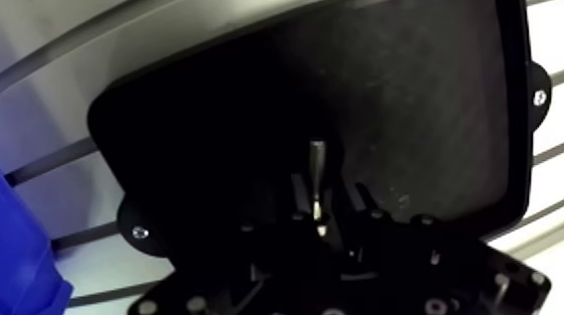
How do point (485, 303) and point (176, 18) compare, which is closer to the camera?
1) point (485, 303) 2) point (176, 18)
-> 1
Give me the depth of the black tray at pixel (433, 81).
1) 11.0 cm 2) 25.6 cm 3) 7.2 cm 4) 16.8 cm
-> 4
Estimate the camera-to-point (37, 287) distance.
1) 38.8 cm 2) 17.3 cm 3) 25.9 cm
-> 2
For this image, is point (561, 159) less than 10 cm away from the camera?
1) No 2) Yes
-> 1
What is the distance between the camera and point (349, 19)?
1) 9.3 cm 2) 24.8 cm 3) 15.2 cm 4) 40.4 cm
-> 3
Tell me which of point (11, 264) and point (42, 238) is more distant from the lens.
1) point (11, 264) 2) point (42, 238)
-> 2
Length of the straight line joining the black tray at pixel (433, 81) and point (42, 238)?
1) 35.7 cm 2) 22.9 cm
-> 2
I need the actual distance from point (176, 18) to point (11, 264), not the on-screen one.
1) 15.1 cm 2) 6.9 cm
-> 1
